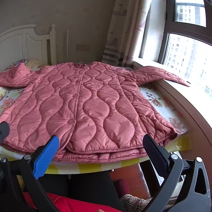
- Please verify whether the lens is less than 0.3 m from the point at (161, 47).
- no
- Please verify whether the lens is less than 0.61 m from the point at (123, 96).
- yes
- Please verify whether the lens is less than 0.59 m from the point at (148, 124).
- yes
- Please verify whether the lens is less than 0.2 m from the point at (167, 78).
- no
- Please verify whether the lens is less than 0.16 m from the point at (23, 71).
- no
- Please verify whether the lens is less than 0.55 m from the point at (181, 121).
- yes
